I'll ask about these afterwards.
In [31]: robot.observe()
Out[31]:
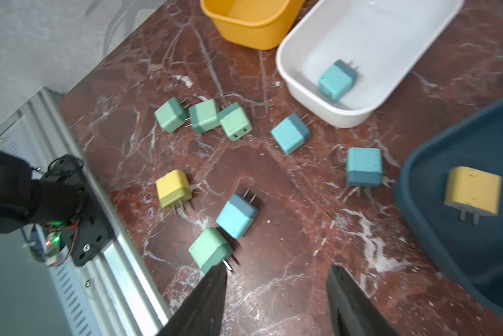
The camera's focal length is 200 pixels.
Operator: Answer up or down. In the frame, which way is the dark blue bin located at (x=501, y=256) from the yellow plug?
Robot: down
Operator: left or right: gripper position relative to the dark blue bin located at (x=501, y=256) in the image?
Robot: left
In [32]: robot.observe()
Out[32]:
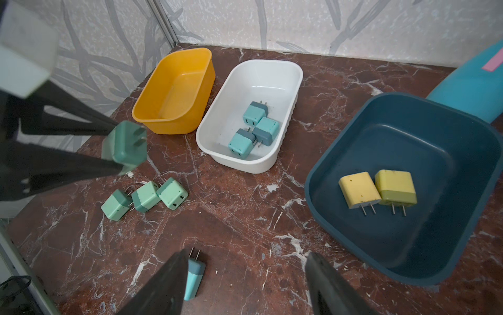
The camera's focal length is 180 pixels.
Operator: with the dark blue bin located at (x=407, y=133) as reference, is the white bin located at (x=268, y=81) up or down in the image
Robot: up
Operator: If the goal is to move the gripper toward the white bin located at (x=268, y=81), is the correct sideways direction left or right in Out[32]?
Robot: right
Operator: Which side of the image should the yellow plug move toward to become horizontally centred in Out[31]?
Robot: left
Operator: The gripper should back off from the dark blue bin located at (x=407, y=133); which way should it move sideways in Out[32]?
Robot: left
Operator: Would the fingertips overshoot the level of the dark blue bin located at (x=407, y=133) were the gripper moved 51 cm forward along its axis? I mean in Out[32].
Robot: Yep
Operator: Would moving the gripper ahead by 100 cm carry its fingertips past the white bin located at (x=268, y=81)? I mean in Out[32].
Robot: Yep
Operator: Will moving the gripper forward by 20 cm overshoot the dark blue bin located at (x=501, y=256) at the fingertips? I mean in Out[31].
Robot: Yep
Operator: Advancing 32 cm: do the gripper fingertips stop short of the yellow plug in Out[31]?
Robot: Nope
